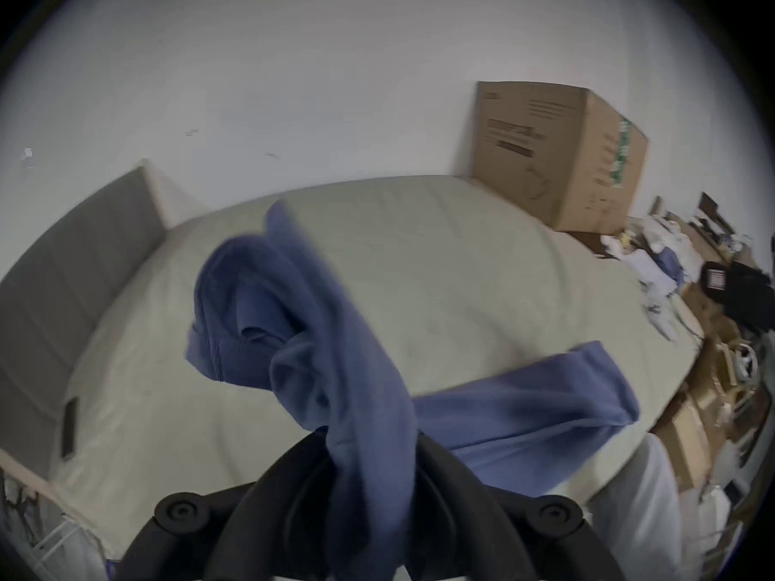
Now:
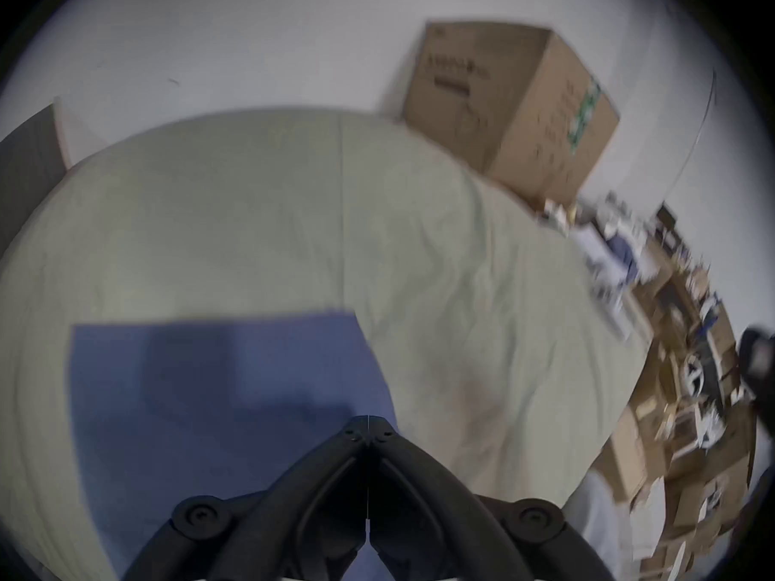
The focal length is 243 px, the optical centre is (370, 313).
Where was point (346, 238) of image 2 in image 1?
[497, 311]
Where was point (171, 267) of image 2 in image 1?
[401, 337]
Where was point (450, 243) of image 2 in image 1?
[550, 304]
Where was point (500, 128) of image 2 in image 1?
[561, 189]
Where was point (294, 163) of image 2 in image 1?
[435, 250]
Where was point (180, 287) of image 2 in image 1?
[416, 350]
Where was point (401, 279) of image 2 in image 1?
[532, 334]
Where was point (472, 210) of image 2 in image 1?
[556, 271]
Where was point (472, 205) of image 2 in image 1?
[555, 266]
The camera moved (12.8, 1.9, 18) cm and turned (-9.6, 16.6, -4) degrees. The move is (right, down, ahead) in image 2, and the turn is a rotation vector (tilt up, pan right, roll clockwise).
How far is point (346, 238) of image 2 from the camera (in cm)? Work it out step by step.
Same point in image 1: (497, 311)
Lens distortion: too large to triangulate
Depth ≈ 24.7 cm
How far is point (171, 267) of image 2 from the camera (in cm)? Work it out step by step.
Same point in image 1: (401, 337)
Lens distortion: too large to triangulate
Depth ≈ 17.5 cm
